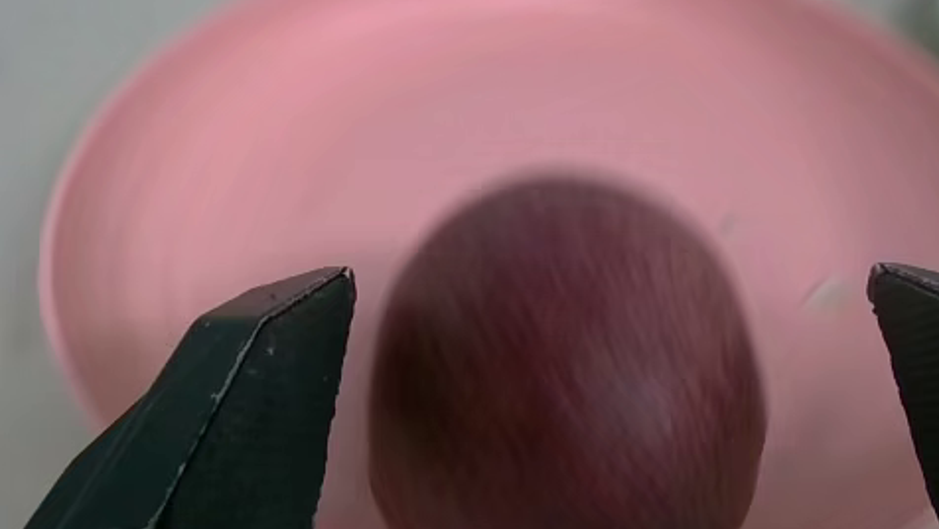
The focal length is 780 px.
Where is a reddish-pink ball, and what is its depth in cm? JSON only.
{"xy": [565, 429], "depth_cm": 8.9}
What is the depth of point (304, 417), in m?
0.083
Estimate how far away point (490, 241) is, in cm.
10.0
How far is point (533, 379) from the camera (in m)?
0.091
